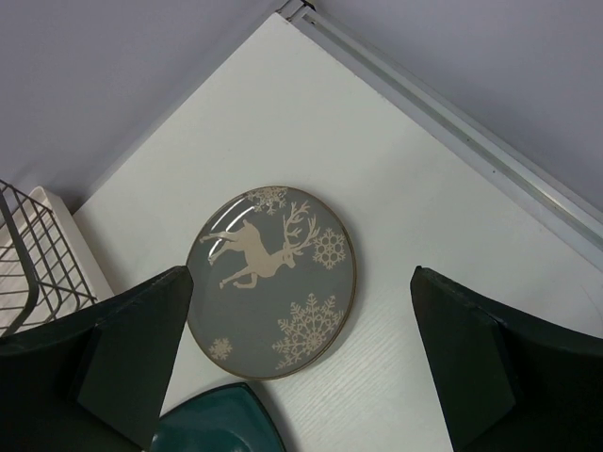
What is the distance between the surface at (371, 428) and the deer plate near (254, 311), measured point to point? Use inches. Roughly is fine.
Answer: about 6 inches
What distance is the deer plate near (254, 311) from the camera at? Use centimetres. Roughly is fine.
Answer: about 41 centimetres
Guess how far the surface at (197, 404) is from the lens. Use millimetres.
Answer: about 392 millimetres
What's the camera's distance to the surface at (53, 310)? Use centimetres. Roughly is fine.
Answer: about 49 centimetres
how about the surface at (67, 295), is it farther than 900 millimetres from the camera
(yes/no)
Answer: no
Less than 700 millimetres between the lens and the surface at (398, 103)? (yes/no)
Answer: yes
